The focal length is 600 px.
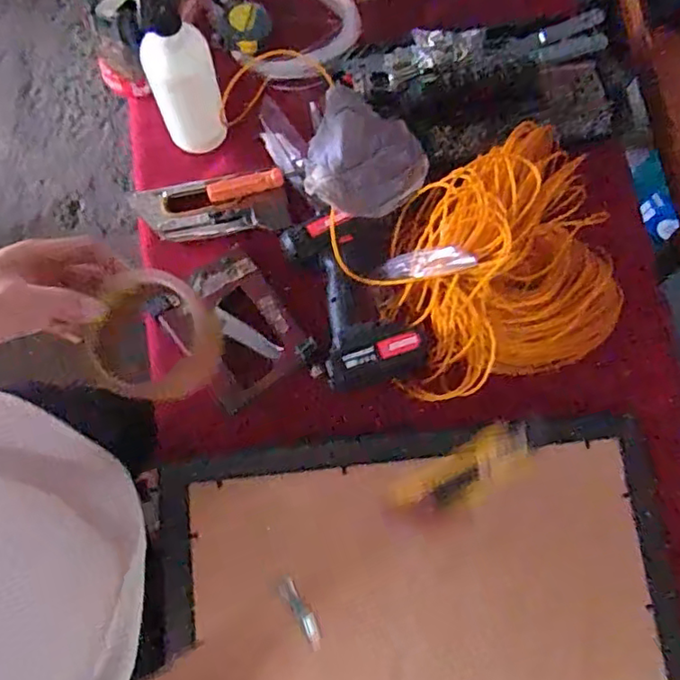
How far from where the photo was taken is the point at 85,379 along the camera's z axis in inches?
24.54

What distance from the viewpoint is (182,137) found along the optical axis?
69.9 cm

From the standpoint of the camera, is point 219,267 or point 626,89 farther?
point 626,89

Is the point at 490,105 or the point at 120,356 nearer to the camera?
the point at 120,356

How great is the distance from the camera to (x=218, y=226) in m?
0.692

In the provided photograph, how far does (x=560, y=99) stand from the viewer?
2.438ft

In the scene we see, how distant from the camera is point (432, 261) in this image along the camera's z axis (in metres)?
0.615

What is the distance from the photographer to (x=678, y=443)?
2.624 feet

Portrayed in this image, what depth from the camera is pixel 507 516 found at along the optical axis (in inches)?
24.71

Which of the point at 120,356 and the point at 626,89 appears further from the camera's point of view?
the point at 626,89

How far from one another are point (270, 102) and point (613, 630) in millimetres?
692

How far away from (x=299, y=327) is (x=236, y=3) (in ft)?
1.380

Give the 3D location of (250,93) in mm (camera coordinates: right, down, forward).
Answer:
(-110, -301, 735)

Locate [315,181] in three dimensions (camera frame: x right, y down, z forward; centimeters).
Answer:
(-2.7, -17.4, 65.6)

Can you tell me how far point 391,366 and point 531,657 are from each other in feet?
1.062

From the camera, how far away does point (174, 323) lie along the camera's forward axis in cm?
66.8

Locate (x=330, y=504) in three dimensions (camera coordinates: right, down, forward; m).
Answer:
(-0.010, 0.173, 0.632)

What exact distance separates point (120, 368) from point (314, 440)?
0.218m

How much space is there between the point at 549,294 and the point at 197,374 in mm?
387

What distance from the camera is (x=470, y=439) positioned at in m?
0.630

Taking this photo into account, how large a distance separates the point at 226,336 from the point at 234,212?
0.477 ft
